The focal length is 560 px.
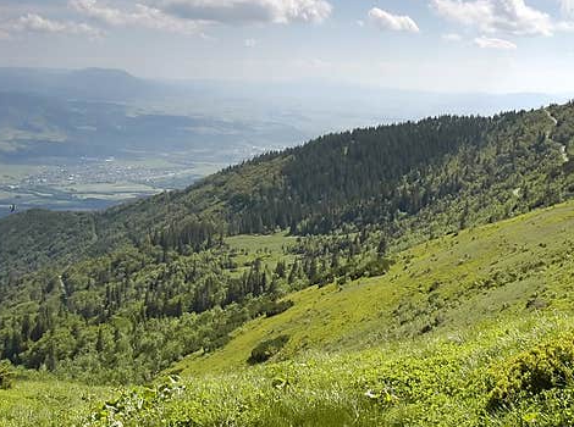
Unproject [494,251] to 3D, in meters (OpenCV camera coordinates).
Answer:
(25.44, 4.60, 68.17)

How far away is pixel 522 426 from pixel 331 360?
10741 millimetres

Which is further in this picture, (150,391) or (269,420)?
(150,391)

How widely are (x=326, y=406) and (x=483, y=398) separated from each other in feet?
10.5

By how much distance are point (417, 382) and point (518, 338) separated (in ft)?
11.5

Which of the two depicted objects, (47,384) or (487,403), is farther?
(47,384)

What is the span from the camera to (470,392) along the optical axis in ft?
39.5

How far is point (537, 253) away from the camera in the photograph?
55.1m

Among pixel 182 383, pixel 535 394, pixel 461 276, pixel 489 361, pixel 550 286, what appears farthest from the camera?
pixel 461 276

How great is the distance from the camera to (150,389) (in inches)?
564

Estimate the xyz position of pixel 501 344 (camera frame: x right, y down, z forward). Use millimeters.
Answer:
(5584, 3370, 14647)

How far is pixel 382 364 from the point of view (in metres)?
16.0

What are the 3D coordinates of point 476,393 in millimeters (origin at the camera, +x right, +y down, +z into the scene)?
(3981, 3721, 11886)

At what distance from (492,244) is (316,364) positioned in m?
58.6

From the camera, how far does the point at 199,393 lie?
14.5m

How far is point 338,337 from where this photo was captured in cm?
6506

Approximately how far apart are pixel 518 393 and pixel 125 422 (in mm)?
7986

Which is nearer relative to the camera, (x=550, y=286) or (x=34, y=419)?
(x=34, y=419)

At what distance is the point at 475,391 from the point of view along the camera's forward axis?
11994mm

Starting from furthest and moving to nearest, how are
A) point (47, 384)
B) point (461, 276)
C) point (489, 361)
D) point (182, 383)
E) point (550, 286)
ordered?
point (461, 276)
point (47, 384)
point (550, 286)
point (182, 383)
point (489, 361)

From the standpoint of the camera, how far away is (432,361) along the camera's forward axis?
14728mm

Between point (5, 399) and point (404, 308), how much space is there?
1693 inches

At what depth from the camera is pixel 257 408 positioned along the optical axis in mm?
12461
